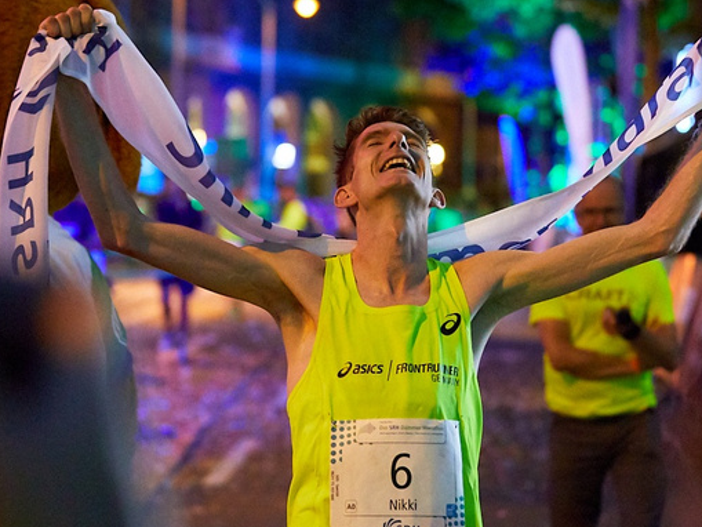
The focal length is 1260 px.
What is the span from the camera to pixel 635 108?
22564mm

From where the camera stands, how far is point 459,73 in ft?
192

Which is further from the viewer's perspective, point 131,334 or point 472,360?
point 131,334

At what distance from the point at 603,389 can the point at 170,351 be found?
12.2 metres

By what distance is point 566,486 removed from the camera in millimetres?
5396

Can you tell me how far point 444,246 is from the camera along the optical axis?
11.8 ft

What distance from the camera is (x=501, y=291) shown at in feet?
10.6

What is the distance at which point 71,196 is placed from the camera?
3.91m

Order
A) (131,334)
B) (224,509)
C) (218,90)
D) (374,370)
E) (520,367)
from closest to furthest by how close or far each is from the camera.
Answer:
(374,370), (224,509), (520,367), (131,334), (218,90)

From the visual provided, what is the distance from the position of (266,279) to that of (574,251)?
2.53 ft

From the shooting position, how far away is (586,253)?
10.3 ft

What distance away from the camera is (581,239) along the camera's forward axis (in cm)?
319

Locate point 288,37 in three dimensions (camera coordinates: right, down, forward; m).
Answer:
(-3.04, -11.07, 62.47)

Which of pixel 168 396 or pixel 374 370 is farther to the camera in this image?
pixel 168 396

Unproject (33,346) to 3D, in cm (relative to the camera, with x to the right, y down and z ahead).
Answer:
(-38, 10, 155)

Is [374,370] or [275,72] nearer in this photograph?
[374,370]

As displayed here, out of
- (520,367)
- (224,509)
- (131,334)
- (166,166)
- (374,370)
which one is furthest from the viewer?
(131,334)

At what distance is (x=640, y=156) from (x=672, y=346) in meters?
13.3

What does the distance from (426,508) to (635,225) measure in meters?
0.90

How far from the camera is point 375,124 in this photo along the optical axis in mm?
3388

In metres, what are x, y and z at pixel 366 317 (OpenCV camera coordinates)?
(0.04, 0.13, 3.05)

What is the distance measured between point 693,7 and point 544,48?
24.3 metres

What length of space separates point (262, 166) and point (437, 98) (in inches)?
574
